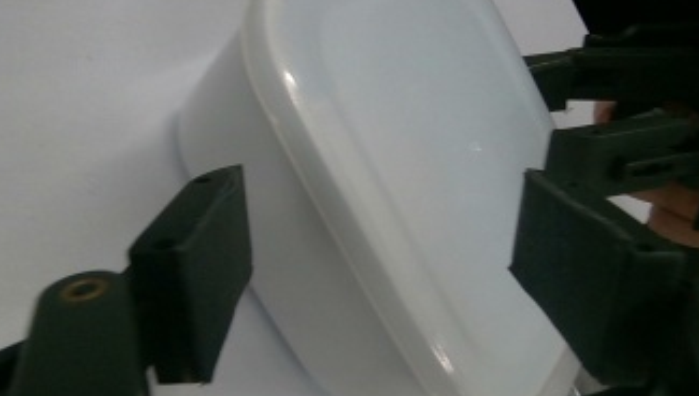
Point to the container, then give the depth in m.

column 392, row 136, 0.11 metres

